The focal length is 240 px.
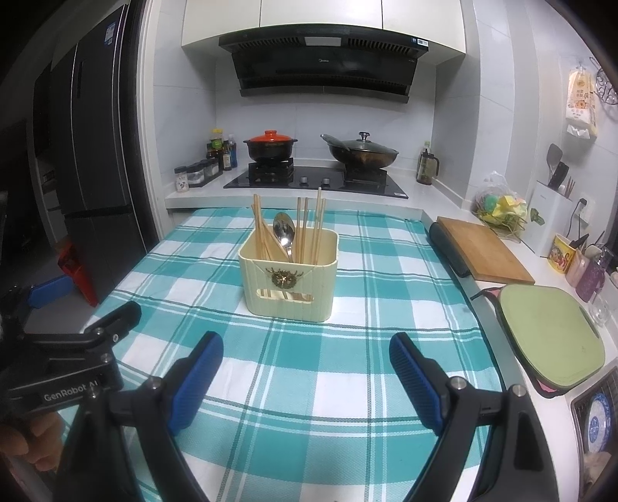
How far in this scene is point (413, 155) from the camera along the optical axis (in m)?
1.16

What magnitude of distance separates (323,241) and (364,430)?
340 mm

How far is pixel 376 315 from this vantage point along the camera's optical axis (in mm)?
431

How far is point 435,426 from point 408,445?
25.9cm

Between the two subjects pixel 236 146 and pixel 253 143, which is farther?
pixel 236 146

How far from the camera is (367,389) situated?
0.31 m

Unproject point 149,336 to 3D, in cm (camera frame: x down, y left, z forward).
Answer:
(13.2, 29.4, 36.5)

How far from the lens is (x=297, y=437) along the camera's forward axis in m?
0.25

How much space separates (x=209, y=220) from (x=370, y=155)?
664mm

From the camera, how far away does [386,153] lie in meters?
0.85

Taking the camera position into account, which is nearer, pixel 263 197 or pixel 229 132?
pixel 263 197

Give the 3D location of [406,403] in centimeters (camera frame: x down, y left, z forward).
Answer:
(19.9, -14.8, 28.2)

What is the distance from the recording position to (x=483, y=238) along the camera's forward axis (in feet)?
1.82

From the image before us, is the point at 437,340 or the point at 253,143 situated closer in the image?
the point at 437,340

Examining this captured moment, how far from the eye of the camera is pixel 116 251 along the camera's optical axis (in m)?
0.97

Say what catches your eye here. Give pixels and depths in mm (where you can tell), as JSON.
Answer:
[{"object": "wooden cutting board", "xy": [483, 249], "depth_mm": 499}, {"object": "teal plaid tablecloth", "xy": [347, 366], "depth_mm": 343}, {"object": "lidded wok", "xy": [360, 152], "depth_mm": 846}, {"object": "green board", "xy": [548, 335]}, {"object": "metal spoon", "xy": [284, 231], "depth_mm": 442}, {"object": "cream ribbed utensil holder", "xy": [290, 284], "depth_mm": 372}]

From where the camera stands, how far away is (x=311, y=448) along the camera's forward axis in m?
0.24

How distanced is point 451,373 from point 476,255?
313 millimetres
